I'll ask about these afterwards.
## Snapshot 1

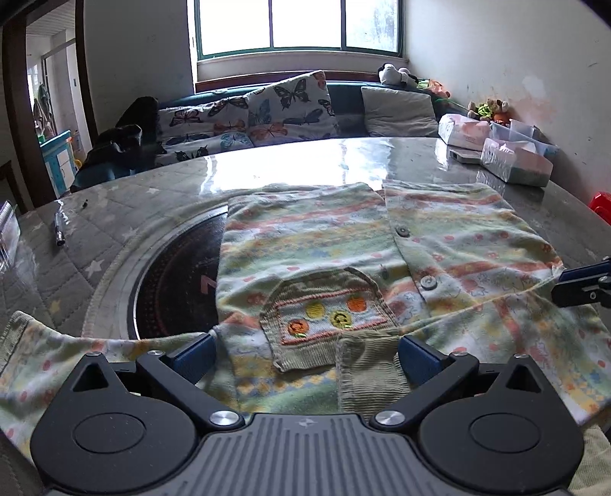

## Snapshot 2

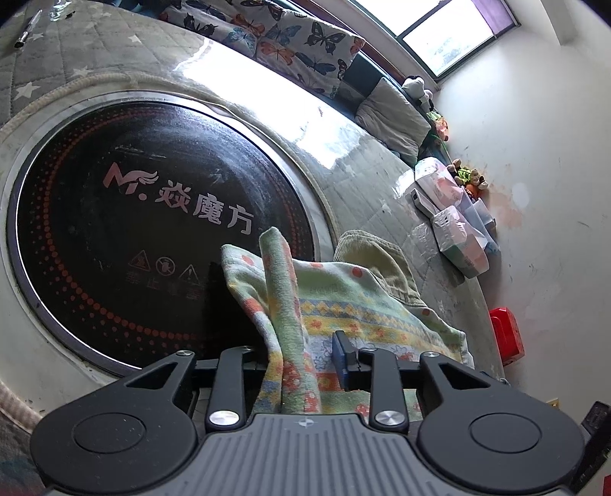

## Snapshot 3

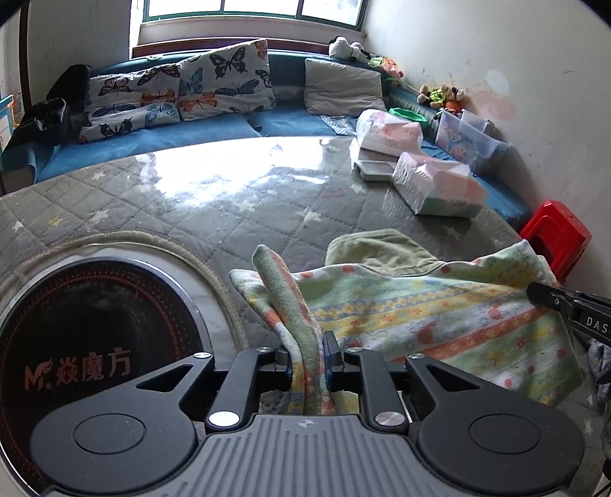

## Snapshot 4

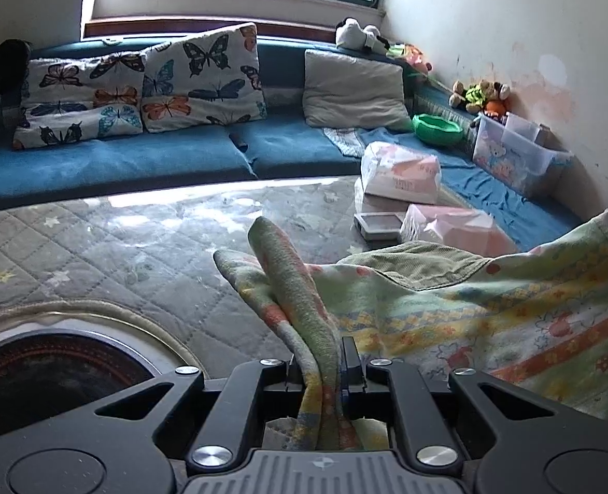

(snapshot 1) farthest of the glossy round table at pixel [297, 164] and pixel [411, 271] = glossy round table at pixel [297, 164]
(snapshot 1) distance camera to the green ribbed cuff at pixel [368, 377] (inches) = 5.4
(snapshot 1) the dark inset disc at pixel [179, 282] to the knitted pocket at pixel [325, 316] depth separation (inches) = 1.3
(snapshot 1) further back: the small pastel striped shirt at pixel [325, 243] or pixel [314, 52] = pixel [314, 52]
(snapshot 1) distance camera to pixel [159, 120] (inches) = 56.5
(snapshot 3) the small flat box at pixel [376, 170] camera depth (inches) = 15.9
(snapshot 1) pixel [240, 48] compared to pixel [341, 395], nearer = pixel [341, 395]
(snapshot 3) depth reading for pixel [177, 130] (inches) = 46.8
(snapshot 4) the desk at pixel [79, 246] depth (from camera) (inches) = 15.0
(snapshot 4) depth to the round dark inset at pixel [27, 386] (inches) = 9.4
